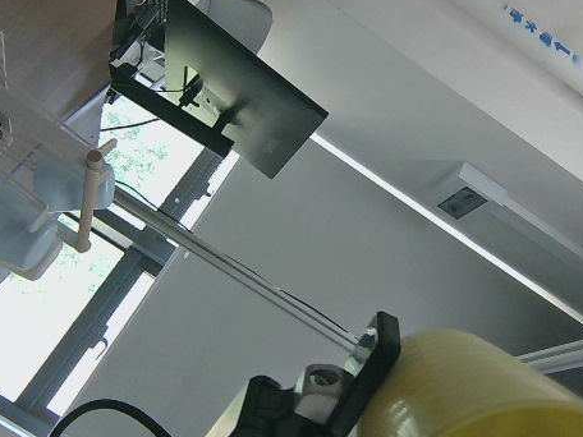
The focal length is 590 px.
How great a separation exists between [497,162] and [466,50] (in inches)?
19.46

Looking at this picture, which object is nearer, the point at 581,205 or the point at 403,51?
the point at 403,51

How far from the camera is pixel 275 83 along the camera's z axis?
3.148 ft

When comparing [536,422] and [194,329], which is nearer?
[536,422]

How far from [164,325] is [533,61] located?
1.890 metres

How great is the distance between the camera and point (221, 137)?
3.859 feet

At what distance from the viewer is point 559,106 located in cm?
243.2

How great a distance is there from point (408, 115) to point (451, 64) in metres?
0.293

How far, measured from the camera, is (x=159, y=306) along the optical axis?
8.193 ft

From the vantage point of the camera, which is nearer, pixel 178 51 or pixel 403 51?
pixel 178 51

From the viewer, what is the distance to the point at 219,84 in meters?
1.084

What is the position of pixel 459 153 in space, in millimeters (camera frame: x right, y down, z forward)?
(732, -281, 2565)

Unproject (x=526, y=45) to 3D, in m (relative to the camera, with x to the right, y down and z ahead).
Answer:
(0.945, -0.698, 2.352)

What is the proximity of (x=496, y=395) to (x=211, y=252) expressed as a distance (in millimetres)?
1144

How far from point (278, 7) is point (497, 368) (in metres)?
2.331

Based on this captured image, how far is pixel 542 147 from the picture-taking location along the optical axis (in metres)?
2.341

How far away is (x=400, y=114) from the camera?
2540 millimetres

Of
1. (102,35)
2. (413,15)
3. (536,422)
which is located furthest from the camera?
(413,15)

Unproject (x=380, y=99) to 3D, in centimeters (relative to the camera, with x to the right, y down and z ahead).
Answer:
(38.2, -51.4, 252.8)

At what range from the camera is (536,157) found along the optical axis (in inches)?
93.48

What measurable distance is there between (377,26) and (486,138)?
0.644 metres

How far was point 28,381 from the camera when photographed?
2421mm

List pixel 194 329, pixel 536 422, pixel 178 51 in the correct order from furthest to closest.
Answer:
pixel 194 329, pixel 178 51, pixel 536 422
